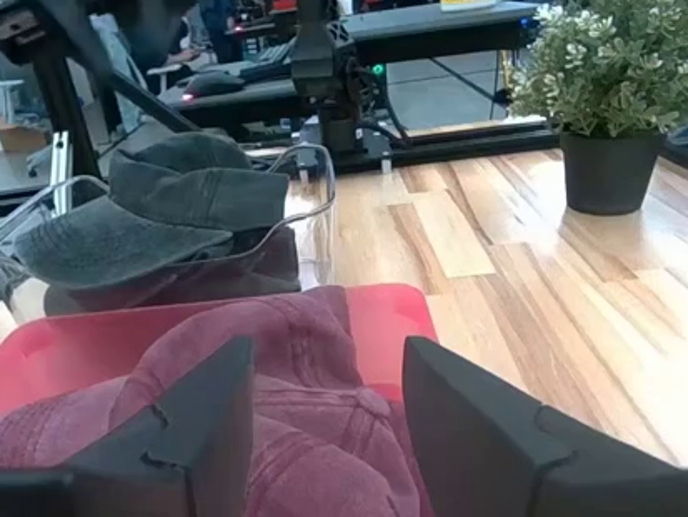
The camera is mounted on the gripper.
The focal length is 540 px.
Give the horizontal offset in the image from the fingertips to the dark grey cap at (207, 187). Looks like 62 millimeters left.
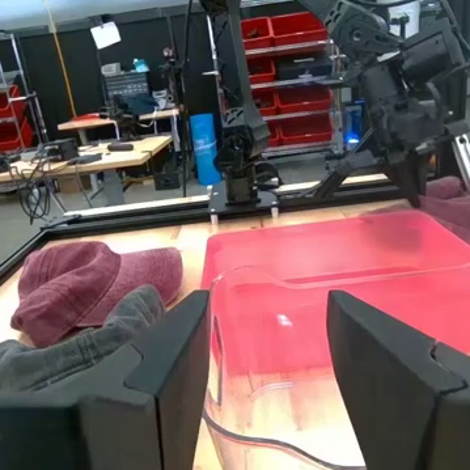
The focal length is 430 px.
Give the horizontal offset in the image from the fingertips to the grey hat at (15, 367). Looks like 188 millimeters left.
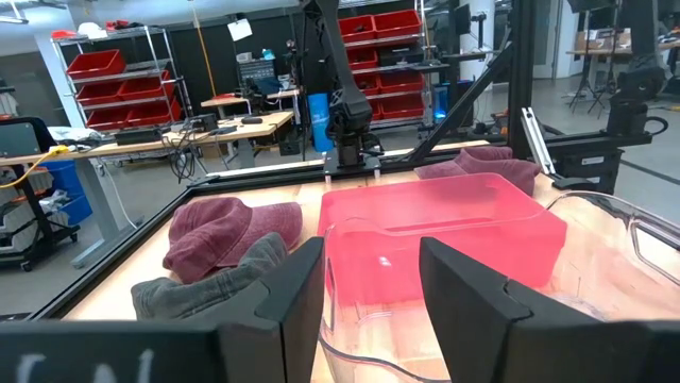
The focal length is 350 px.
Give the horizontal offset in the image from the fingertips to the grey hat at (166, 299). Looks like 189 millimeters left.
